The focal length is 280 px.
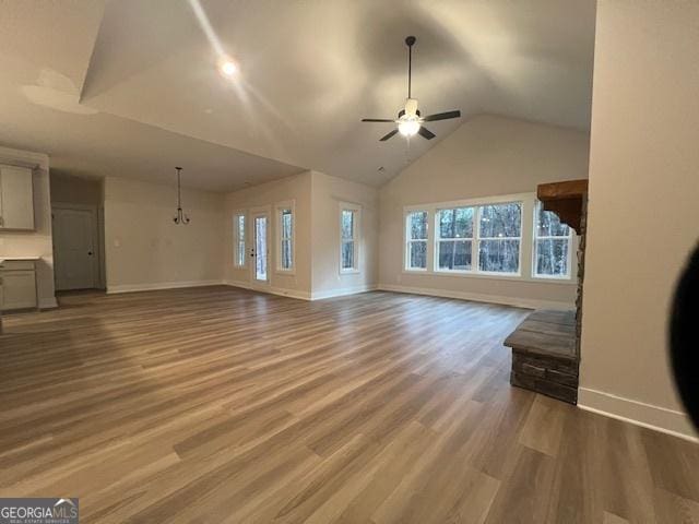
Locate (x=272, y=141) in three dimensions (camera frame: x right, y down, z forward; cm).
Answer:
(-126, -197, 461)

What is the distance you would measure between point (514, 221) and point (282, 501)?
5606 millimetres

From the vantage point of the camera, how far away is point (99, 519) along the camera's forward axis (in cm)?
102

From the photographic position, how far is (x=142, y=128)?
150 inches

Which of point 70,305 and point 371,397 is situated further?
point 70,305

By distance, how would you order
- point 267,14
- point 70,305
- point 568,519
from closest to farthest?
point 568,519
point 267,14
point 70,305

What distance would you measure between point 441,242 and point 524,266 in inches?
66.1

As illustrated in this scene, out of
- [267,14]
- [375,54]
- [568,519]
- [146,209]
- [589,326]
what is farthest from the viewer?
[146,209]

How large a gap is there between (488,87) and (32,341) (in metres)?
6.58

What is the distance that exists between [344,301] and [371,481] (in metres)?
4.32

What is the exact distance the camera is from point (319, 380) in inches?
85.2

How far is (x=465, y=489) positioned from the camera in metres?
1.17

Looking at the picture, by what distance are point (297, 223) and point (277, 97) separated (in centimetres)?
254

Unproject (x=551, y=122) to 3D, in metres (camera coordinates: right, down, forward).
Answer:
(3.27, -2.26, 4.58)

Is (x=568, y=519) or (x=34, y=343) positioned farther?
(x=34, y=343)

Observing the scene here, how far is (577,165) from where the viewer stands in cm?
452

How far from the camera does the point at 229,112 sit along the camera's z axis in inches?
151

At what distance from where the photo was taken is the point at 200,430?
1.55 m

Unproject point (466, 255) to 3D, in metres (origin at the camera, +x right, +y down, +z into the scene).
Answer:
(2.44, -0.12, 5.87)

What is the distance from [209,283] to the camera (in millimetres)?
7848

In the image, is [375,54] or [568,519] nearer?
[568,519]

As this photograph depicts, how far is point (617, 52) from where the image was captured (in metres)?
1.68

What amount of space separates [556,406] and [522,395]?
0.19 m
